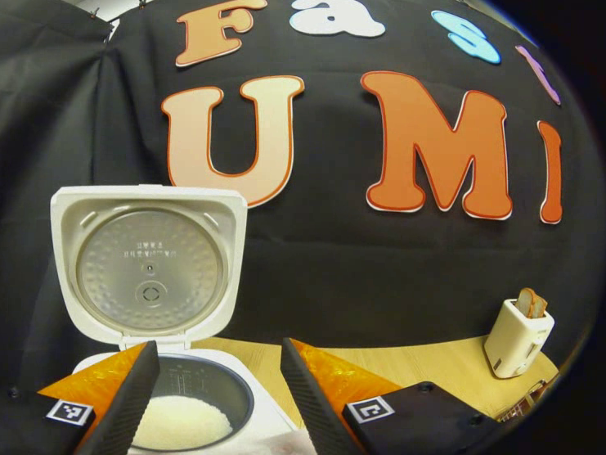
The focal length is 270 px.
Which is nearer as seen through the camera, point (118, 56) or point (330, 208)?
point (330, 208)

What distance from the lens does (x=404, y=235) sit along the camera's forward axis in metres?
0.473

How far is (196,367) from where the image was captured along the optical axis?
0.944 feet

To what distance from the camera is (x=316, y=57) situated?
435mm

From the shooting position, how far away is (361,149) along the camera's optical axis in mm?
447

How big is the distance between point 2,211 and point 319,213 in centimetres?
70.4

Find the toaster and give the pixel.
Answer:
(516,328)

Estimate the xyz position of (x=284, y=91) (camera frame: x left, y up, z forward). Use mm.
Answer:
(15, 289, 435)

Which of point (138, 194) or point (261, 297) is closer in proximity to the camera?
point (138, 194)

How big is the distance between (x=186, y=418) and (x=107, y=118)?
869 millimetres

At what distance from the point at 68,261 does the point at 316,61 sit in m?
0.573

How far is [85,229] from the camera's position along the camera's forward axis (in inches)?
8.37

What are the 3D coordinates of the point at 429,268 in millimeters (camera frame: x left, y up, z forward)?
(-270, -90, 493)

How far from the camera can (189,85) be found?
48.7cm

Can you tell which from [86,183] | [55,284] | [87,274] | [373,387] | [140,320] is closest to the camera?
[373,387]

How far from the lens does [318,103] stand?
43.8cm

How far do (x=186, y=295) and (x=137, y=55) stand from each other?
84.2 cm

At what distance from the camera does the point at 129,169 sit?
567 millimetres
